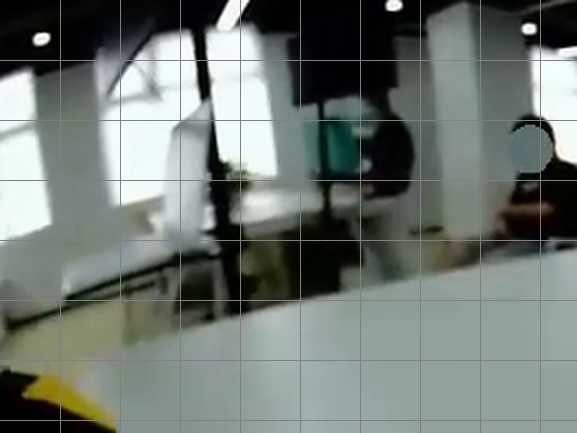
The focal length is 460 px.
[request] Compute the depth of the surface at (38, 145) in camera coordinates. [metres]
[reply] 3.65
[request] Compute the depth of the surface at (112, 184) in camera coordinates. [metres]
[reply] 3.85
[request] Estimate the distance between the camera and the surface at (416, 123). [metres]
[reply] 4.47
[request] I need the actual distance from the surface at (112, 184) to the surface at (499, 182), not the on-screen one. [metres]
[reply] 3.28
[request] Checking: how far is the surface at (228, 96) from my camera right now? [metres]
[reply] 4.07
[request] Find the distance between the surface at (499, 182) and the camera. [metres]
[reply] 3.71
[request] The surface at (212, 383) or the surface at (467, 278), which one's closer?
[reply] surface at (212, 383)
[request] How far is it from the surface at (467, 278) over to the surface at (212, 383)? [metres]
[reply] 0.50
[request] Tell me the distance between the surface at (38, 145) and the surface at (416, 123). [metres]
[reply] 3.49
